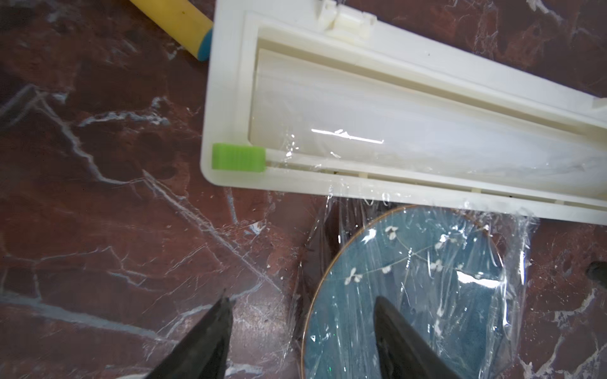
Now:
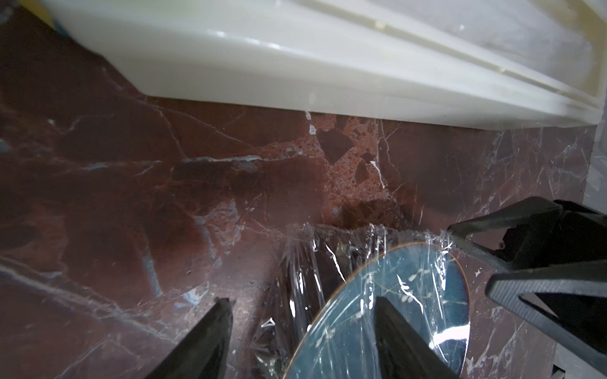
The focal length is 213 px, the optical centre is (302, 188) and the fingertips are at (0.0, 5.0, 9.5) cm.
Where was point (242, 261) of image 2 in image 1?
[289, 208]
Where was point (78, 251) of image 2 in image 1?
[194, 185]
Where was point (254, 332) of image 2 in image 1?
[297, 266]
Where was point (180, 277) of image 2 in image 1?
[248, 212]
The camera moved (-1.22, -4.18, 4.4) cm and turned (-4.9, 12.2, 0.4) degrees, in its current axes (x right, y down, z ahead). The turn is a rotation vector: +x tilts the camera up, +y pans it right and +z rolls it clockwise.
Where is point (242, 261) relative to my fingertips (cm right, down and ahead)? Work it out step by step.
Match in image 1: (289, 208)
Lens distortion: small
With the camera's turn undone = (289, 208) rotated by (4.9, -12.2, -0.4) degrees = (242, 190)
Disparity in y = 190 − 261 = -71 px
Pixels from centre = 190 − 188 = 2 px
Depth = (focal length × move down − pixels from centre × move ahead) ÷ disparity = (213 × (-4.18) − 2 × 4.4) ÷ (-71) = (-890.34 − 8.8) ÷ (-71) = -899.14 ÷ (-71) = 12.7 cm
Right of the camera ≈ -3.5 cm
Down from the camera ≈ 4.1 cm
From the fingertips = (right, down, depth) − fingertips = (-3.5, 4.1, 12.7) − (0.0, 5.0, 9.5) = (-3.5, -0.9, 3.2) cm
Between the fingers? no
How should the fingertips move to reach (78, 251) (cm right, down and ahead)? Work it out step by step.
Match in image 1: (194, 185)
Lens distortion: small
With the camera's turn undone = (194, 185) rotated by (4.9, -12.2, -0.4) degrees = (128, 166)
Disparity in y = 166 − 251 = -85 px
Pixels from centre = 166 − 188 = -22 px
Depth = (focal length × move down − pixels from centre × move ahead) ÷ disparity = (213 × (-4.18) − (-22) × 4.4) ÷ (-85) = (-890.34 − (-96.8)) ÷ (-85) = -793.54 ÷ (-85) = 9.3 cm
Right of the camera ≈ -9.9 cm
Down from the camera ≈ 2.6 cm
From the fingertips = (right, down, depth) − fingertips = (-9.9, 2.6, 9.3) − (0.0, 5.0, 9.5) = (-9.9, -2.4, -0.2) cm
Between the fingers? no
